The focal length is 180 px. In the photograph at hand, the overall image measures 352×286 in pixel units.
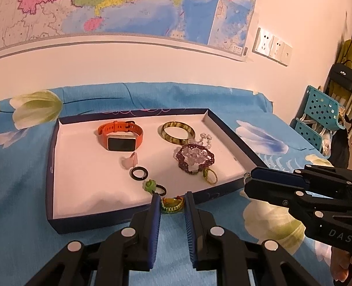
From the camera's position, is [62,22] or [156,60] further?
[156,60]

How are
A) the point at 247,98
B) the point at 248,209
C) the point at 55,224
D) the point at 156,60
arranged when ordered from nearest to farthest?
1. the point at 55,224
2. the point at 248,209
3. the point at 156,60
4. the point at 247,98

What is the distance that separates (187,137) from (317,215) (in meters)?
0.257

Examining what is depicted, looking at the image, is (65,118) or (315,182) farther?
(65,118)

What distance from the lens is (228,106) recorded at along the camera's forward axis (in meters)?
0.508

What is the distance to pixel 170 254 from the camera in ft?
0.503

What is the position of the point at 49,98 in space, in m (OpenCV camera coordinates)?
(-0.255, -0.095, 0.286)

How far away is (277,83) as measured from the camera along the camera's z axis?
0.628m

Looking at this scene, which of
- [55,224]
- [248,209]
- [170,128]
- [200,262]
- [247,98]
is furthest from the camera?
[247,98]

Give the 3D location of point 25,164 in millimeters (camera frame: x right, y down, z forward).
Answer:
(-214, 27, 186)

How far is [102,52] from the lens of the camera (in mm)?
309

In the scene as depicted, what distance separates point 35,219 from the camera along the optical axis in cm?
13.6

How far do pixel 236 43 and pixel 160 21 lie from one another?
0.781 feet

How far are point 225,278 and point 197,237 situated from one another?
0.029 meters

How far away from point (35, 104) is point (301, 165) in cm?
60.1

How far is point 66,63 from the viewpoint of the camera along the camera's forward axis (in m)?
0.283

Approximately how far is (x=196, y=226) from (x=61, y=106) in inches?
13.87

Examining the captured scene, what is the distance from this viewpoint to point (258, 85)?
1.906 ft

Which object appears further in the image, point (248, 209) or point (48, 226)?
point (248, 209)

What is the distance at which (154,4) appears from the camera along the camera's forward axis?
0.288 metres

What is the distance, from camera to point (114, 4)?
25.5 cm

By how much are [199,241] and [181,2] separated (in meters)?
0.426

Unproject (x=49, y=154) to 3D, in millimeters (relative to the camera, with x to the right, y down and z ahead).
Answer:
(-158, 12, 183)
